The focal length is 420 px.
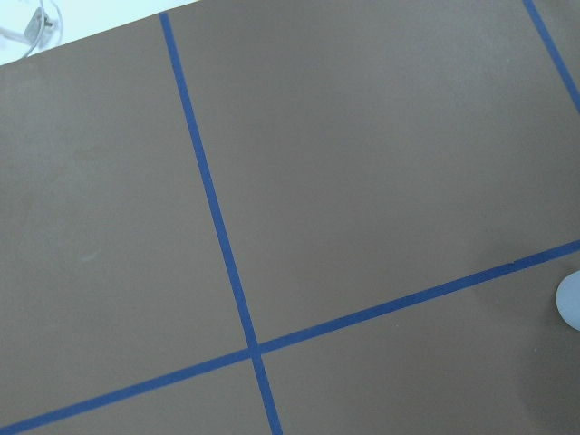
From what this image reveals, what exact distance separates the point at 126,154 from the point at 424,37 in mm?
359

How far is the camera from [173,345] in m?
0.424

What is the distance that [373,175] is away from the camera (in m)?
0.445

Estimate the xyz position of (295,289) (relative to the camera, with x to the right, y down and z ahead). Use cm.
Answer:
(0.6, 7.1, 42.7)

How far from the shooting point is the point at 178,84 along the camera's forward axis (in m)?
0.481

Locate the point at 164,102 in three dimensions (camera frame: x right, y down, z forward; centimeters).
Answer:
(-14.2, -13.2, 47.8)

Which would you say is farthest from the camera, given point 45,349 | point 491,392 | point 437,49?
point 437,49

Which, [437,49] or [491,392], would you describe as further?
[437,49]

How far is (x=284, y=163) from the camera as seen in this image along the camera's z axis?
17.89 inches

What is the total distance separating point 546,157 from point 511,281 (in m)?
0.137

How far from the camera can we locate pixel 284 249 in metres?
0.436

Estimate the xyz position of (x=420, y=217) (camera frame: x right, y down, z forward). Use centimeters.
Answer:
(13.5, -0.1, 43.4)

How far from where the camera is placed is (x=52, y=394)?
0.422 meters

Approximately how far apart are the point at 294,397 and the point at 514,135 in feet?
1.155

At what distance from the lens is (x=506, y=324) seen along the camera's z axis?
408 millimetres

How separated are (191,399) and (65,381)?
13.1 cm

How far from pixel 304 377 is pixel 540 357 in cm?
22.6

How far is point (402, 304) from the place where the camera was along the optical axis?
41.8cm

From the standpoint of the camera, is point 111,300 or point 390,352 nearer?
point 390,352

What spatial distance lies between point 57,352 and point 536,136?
0.546 m

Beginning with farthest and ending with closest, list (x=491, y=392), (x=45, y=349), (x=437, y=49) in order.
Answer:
1. (x=437, y=49)
2. (x=45, y=349)
3. (x=491, y=392)

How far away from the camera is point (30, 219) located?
46.0cm

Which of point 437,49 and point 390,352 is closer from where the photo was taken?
point 390,352
